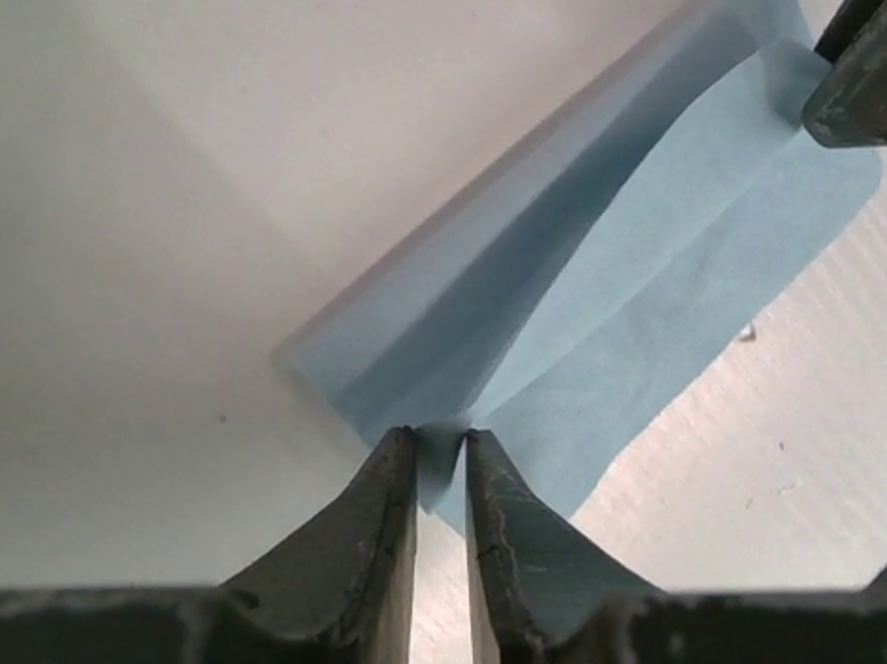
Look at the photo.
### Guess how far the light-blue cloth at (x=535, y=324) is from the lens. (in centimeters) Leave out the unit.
17.0

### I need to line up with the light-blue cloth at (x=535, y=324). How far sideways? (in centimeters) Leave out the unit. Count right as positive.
+2.0

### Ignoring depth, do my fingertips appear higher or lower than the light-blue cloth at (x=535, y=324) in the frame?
lower

